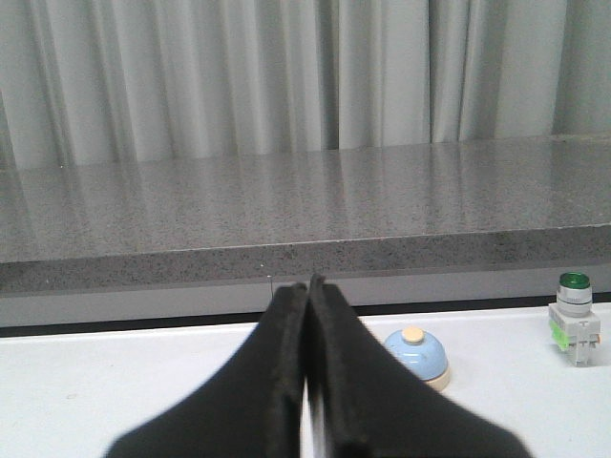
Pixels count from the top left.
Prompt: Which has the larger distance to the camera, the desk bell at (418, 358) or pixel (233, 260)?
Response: pixel (233, 260)

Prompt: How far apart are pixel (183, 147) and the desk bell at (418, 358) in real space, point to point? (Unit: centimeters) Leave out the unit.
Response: 90.8

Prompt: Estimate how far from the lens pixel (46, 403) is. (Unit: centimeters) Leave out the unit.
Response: 43.6

